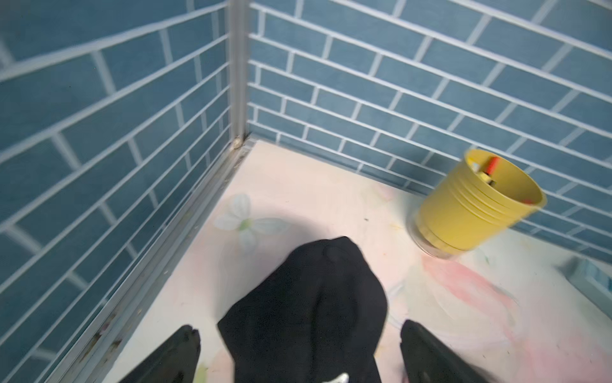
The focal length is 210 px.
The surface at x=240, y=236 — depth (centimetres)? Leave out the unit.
34.2
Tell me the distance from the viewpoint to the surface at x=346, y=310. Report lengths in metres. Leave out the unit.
0.201
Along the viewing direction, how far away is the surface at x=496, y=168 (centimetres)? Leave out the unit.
36.6
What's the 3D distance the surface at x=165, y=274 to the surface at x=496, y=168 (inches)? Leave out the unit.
21.4
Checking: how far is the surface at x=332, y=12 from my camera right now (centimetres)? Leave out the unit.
35.9
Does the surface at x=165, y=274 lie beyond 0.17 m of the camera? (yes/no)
Yes
